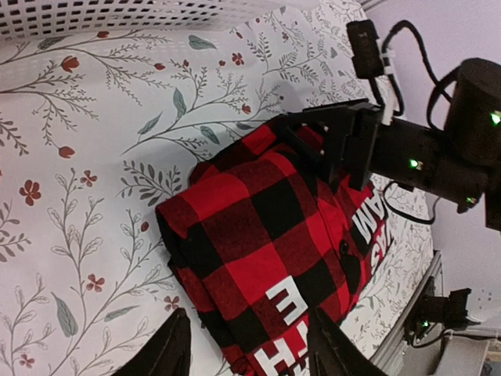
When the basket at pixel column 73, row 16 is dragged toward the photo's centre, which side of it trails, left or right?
left
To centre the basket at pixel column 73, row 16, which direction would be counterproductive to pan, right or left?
right
